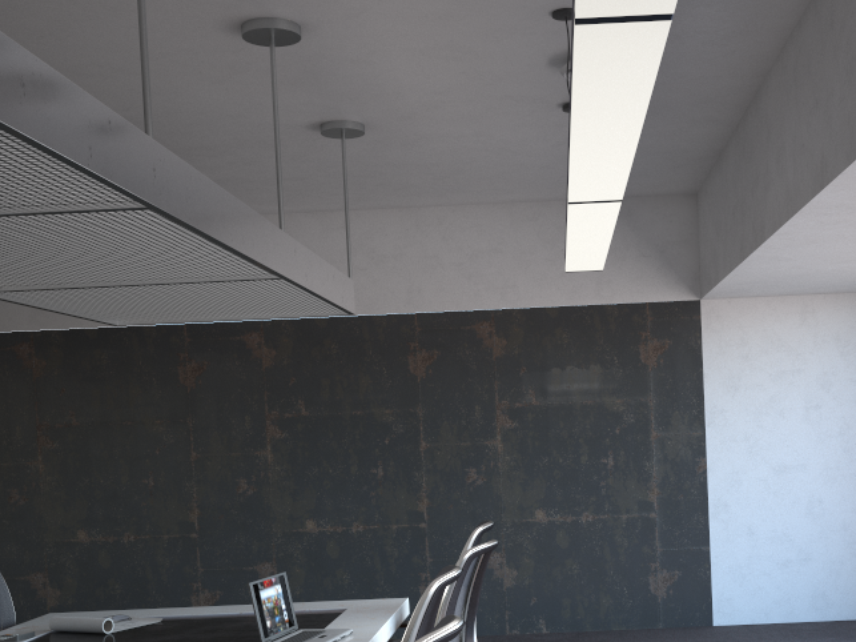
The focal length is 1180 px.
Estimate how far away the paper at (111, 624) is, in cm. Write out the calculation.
Edge pixels: (48, 621), (161, 621)
Physical size ~ 54.5 cm
Size in the image = 161 - 48 = 113 px
Distance from the camera = focal length * physical size / size in the image = 1180 * 54.5 / 113 = 569.1 cm
